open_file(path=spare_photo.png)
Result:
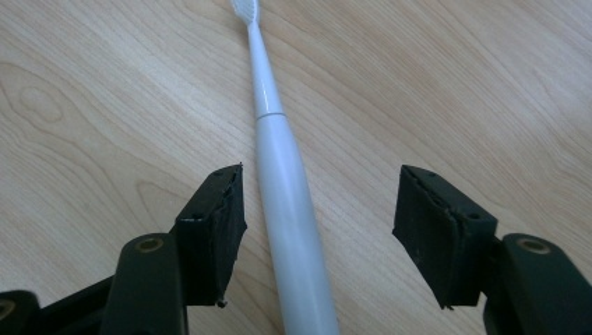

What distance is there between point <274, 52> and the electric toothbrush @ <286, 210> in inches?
approx. 3.8 inches
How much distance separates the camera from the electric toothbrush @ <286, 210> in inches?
approx. 5.8 inches
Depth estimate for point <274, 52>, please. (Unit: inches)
approx. 7.2 inches
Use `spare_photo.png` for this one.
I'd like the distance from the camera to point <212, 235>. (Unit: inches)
approx. 2.7 inches
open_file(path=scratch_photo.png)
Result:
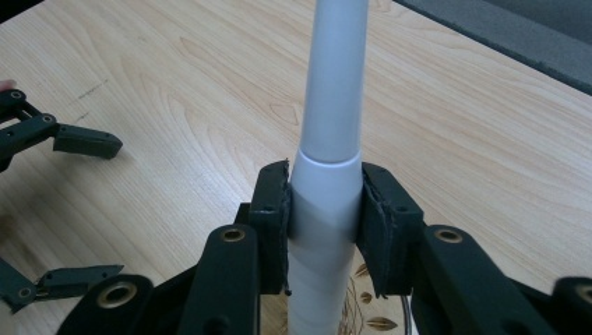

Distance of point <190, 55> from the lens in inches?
approx. 11.3 inches
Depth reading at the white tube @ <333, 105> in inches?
approx. 3.1 inches
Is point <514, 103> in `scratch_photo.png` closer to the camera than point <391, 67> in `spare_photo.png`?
no
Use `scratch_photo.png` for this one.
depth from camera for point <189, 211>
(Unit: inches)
approx. 8.6 inches
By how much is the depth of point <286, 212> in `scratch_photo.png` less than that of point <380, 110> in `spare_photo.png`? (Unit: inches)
4.0 inches
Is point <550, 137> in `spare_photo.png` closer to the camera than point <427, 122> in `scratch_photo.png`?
yes
